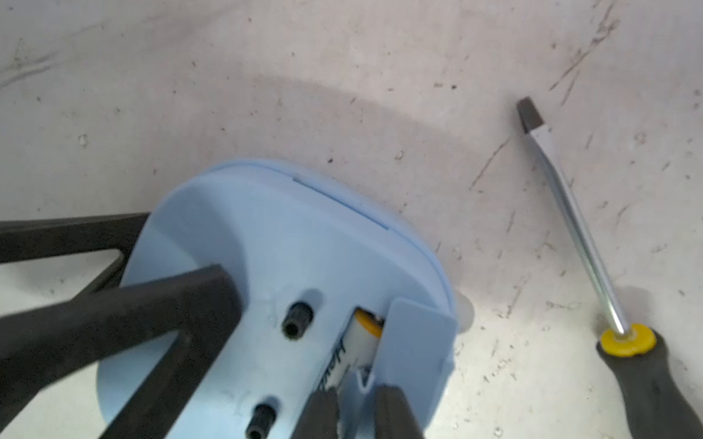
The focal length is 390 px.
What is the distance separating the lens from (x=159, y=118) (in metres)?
0.14

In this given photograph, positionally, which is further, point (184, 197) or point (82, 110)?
point (82, 110)

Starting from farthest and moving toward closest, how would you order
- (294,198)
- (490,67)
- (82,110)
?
(82,110) > (490,67) > (294,198)

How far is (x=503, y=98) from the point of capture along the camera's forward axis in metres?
0.12

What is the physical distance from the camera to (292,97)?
128 mm

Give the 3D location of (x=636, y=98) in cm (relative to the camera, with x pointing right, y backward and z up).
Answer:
(8.6, -11.6, 3.4)

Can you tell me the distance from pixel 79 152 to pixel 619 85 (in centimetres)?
18.4

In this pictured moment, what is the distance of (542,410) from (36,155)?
202 mm

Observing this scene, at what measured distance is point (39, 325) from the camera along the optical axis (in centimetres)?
6.9

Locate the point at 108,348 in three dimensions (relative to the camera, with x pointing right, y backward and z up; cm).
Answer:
(-4.6, -7.6, -2.3)

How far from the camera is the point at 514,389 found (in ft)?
0.46

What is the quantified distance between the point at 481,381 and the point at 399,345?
6.0 centimetres

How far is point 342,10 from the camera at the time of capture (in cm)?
12.0

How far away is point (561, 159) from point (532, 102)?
19 millimetres

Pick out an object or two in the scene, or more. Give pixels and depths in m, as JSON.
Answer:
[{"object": "battery cover", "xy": [419, 341], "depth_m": 0.097}, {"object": "screwdriver", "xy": [669, 421], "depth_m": 0.118}, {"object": "alarm", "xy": [284, 233], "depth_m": 0.097}]

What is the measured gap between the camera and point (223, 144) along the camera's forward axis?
0.14 meters

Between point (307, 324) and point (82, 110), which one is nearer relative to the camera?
point (307, 324)

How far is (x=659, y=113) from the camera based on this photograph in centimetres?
11.6
